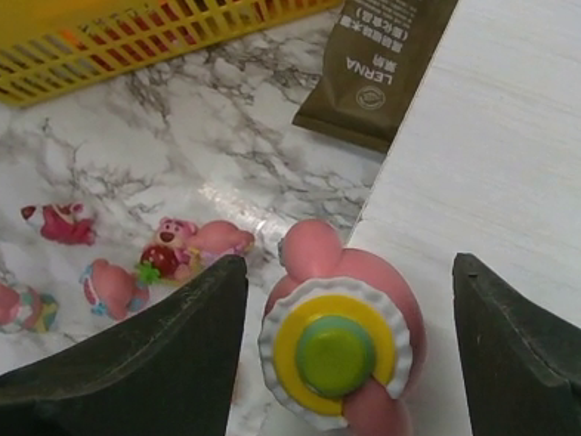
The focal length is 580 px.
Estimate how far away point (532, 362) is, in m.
0.078
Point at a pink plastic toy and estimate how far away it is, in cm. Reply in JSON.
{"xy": [343, 340], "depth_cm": 11.9}
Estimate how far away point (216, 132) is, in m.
0.594
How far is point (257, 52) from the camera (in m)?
0.620
